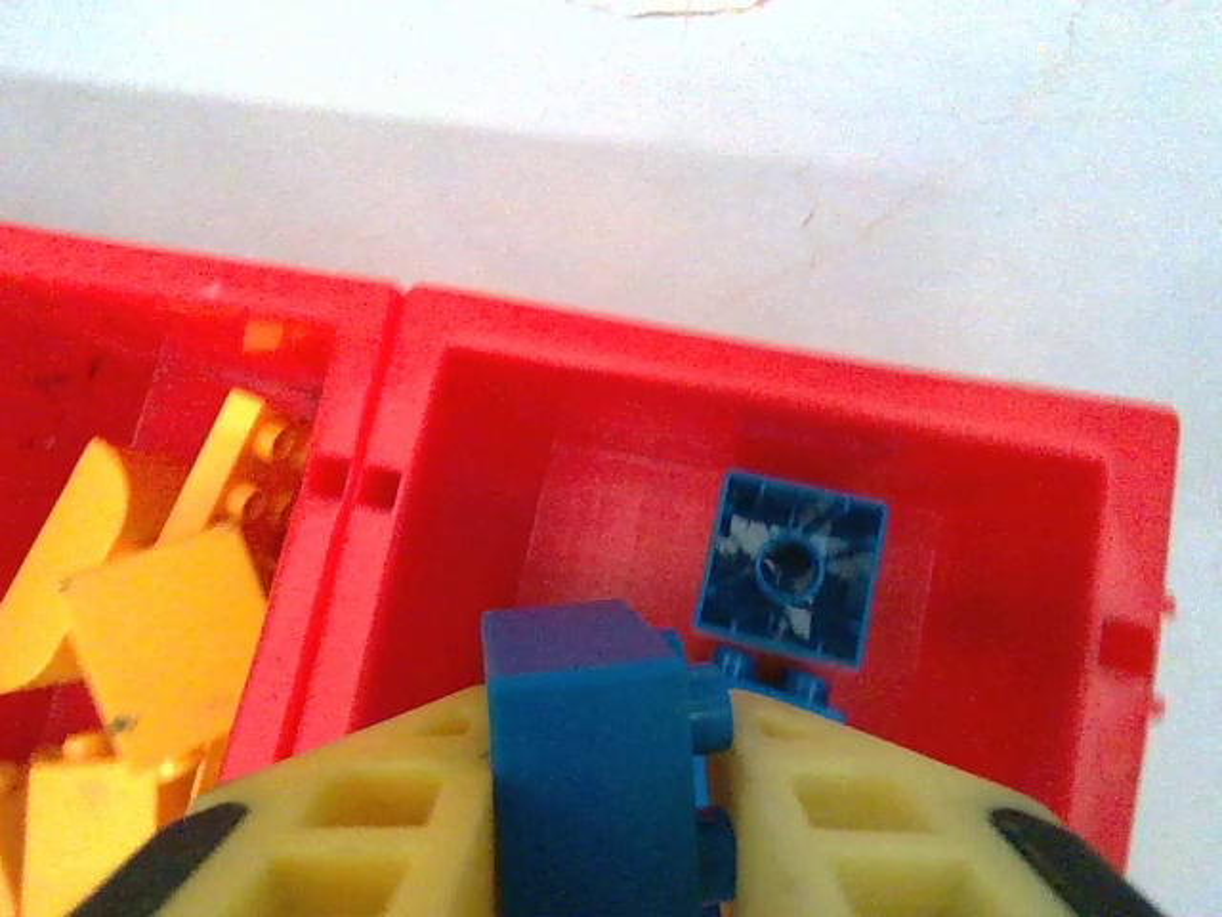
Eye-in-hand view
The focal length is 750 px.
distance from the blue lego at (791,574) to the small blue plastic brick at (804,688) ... 2.4 cm
